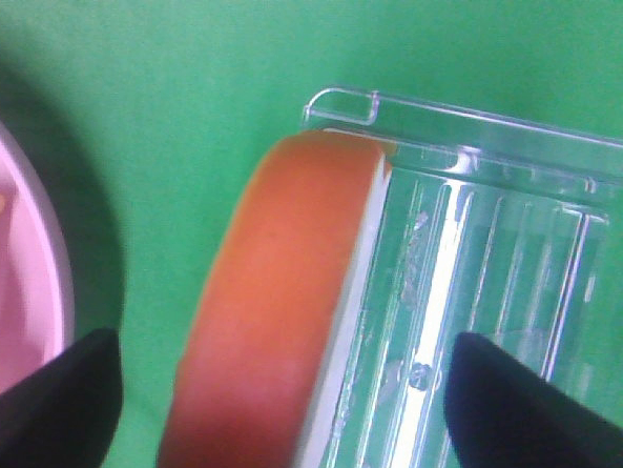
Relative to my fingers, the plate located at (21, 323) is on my left.
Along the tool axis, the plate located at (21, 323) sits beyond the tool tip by 0.08 m.
